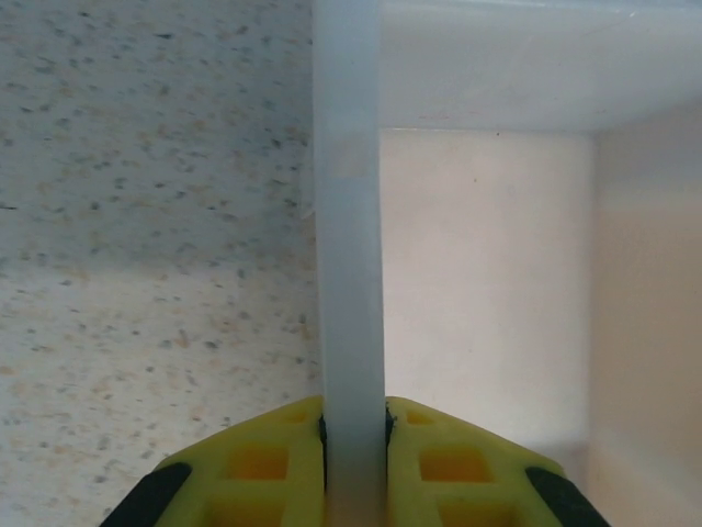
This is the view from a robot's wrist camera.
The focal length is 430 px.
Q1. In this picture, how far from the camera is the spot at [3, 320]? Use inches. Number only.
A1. 5.2

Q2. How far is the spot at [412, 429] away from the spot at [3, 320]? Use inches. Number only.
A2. 5.3

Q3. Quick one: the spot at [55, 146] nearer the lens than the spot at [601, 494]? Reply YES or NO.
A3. YES.

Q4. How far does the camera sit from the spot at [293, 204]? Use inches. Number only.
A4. 5.7

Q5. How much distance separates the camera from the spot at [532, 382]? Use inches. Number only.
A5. 6.3

